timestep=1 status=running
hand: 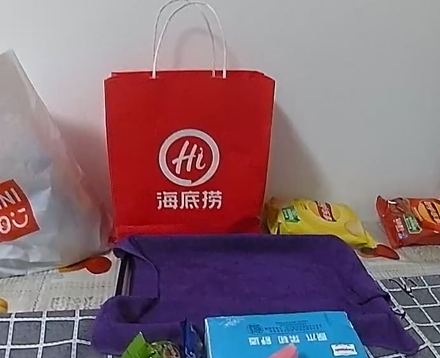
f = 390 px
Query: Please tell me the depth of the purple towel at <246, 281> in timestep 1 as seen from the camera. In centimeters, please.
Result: 52.1
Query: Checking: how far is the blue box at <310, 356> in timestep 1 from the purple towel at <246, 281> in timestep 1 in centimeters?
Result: 20.5
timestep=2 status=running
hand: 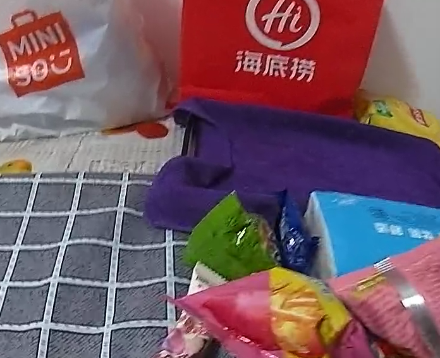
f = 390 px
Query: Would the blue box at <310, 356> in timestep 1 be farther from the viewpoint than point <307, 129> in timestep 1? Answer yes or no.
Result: no
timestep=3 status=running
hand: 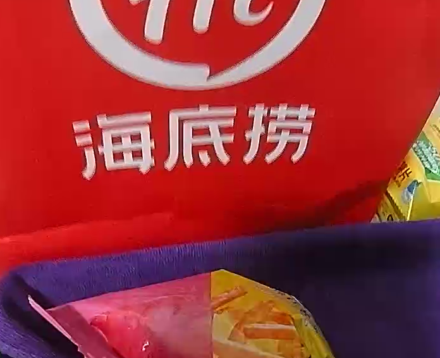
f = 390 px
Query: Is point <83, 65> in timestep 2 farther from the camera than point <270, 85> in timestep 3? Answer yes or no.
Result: yes
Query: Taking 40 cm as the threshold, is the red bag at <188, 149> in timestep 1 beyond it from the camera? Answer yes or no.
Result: yes
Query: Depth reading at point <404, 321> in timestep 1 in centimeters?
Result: 44.9
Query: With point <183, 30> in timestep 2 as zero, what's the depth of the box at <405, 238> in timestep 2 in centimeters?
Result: -18.7
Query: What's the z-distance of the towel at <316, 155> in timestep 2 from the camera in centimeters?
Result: 45.2
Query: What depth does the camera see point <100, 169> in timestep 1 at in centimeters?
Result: 64.6
